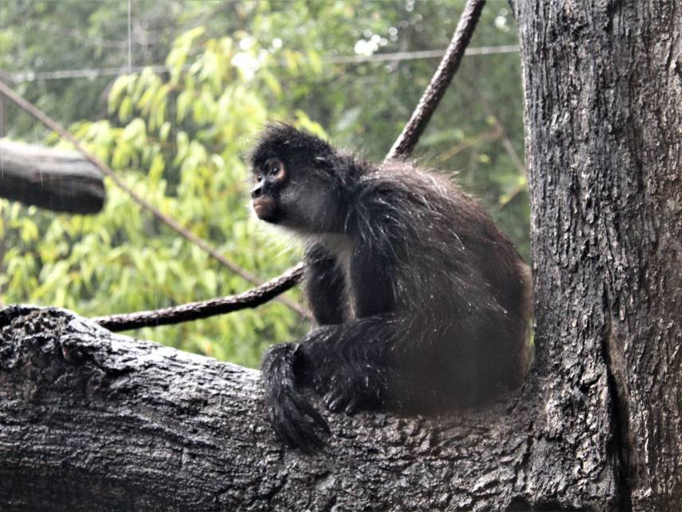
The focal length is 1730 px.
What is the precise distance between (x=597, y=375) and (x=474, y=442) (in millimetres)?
359

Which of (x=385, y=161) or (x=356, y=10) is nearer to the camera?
(x=385, y=161)

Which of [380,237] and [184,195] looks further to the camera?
[184,195]

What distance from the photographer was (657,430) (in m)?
3.57

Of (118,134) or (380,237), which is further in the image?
(118,134)

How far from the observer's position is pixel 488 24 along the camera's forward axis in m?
13.8

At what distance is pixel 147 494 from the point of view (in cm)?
402

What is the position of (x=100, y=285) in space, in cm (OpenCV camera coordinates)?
(-162, 20, 1163)

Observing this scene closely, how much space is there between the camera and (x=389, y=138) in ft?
44.0

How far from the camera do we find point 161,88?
11.6 m

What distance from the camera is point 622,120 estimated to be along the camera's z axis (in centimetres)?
377

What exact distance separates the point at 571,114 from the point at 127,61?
12.0m

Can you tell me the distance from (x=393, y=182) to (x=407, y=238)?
359mm

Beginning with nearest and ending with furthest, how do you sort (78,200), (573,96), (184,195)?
(573,96) → (78,200) → (184,195)

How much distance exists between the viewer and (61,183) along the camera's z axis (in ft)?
22.9

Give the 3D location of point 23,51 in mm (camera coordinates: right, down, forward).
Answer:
(-2658, -1711, 14482)

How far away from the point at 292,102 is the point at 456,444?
34.3 ft

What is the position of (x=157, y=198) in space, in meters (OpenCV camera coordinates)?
(-1.21, -0.38, 11.40)

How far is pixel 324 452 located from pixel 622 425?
0.75m

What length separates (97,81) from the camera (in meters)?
15.7

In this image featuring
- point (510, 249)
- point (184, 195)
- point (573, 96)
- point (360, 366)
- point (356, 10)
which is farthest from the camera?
point (356, 10)

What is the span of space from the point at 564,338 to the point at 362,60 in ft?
28.3

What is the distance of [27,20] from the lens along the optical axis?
14.5 meters
